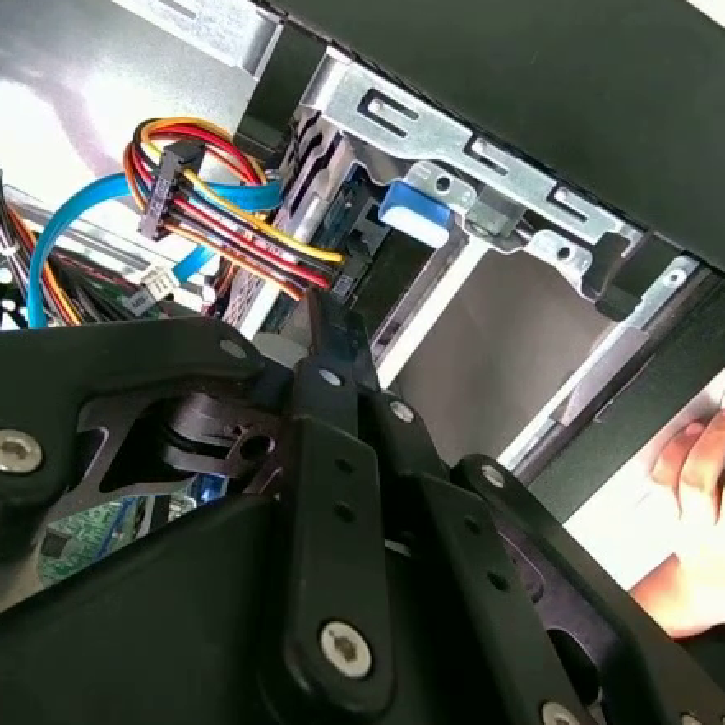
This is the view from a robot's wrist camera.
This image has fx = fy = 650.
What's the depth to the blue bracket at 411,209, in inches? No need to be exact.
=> 6 inches
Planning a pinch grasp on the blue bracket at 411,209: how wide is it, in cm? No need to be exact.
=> 1 centimeter
